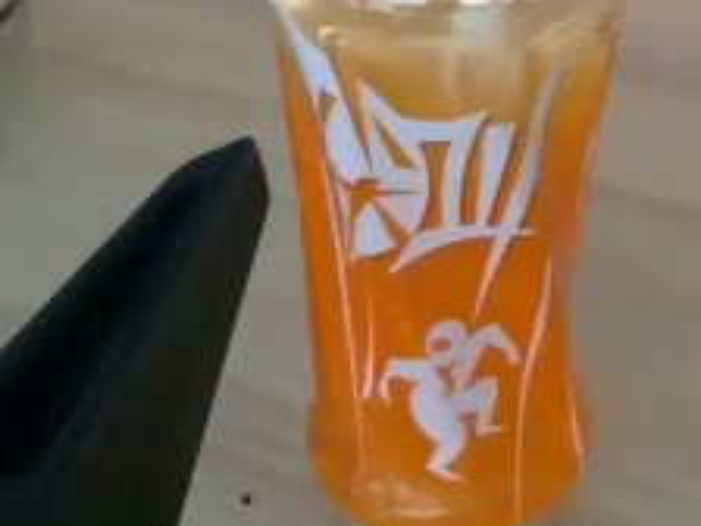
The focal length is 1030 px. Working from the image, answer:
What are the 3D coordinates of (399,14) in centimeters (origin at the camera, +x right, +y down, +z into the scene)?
(0.8, -4.2, 17.2)

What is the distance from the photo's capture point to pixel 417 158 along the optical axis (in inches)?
7.38

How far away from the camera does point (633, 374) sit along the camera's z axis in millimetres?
301

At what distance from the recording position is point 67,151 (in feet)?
1.427

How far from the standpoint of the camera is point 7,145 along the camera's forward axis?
44.2 cm

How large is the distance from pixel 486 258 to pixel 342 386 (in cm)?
4.9

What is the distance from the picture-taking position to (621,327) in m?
0.315

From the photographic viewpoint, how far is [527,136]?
0.614 feet

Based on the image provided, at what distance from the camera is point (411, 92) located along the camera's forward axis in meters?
0.180

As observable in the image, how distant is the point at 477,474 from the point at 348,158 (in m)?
0.083

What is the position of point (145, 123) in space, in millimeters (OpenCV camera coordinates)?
(-80, -58, 446)

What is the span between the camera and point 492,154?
18.7 cm

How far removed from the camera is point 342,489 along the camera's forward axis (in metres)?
0.249

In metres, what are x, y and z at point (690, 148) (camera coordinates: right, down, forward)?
(0.134, -0.045, 0.386)

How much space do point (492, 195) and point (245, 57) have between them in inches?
12.08
